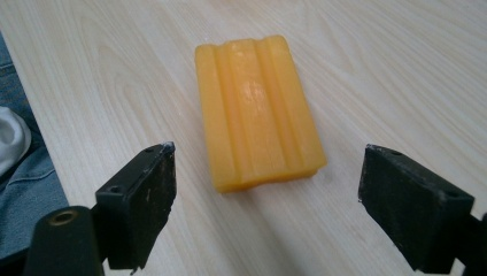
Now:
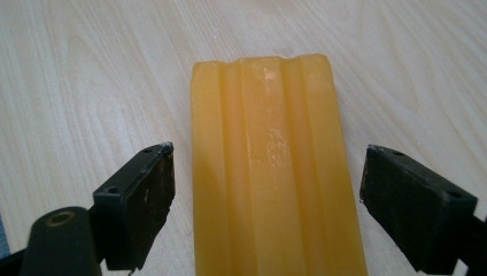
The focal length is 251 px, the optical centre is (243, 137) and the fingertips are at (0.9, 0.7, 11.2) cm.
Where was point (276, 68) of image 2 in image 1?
[251, 46]
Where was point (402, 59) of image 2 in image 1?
[338, 42]
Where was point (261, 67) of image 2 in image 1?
[241, 46]
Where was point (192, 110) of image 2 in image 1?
[199, 84]
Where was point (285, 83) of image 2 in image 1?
[258, 54]
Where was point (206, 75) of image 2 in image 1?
[204, 54]
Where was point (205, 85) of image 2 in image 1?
[204, 60]
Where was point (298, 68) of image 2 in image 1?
[266, 46]
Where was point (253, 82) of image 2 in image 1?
[237, 55]
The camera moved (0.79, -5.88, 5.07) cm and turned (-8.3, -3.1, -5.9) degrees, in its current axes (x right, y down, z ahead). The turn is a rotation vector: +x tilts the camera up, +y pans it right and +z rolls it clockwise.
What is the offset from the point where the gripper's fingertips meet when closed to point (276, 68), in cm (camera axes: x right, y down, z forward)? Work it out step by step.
In image 1: (251, 46)
Lens distortion: small
With the camera's turn undone = (251, 46) rotated by (8.3, 3.1, 5.9) degrees = (278, 4)
Shift in y = 4 − 68 = -64 px
Pixels from centre = 4 − 137 = -133 px
Depth = (focal length × move down − pixels from centre × move ahead) ÷ shift = (251 × (-5.88) − (-133) × 5.07) ÷ (-64) = (-1475.88 − (-674.31)) ÷ (-64) = -801.57 ÷ (-64) = 12.5 cm
Right of the camera = (x − centre x) × depth ÷ focal length = (276 − 243) × 12.5 ÷ 251 = 1.6 cm
Down from the camera = (y − centre y) × depth ÷ focal length = (68 − 137) × 12.5 ÷ 251 = -3.4 cm
From the fingertips = (right, down, depth) − fingertips = (1.6, -3.4, 12.5) − (0.9, 0.7, 11.2) = (0.7, -4.1, 1.3) cm
If I closed now, would that point be between the fingertips? no
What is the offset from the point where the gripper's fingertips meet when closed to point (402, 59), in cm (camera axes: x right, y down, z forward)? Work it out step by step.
In image 1: (338, 42)
Lens distortion: small
With the camera's turn undone = (338, 42) rotated by (8.3, 3.1, 5.9) degrees = (373, 7)
Shift in y = 7 − 59 = -52 px
Pixels from centre = 7 − 137 = -130 px
Depth = (focal length × move down − pixels from centre × move ahead) ÷ shift = (251 × (-5.88) − (-130) × 5.07) ÷ (-52) = (-1475.88 − (-659.1)) ÷ (-52) = -816.78 ÷ (-52) = 15.7 cm
Right of the camera ≈ 10.1 cm
Down from the camera ≈ -5.0 cm
From the fingertips = (right, down, depth) − fingertips = (10.1, -5.0, 15.7) − (0.9, 0.7, 11.2) = (9.2, -5.7, 4.5) cm
If I closed now, would that point be between the fingertips? no
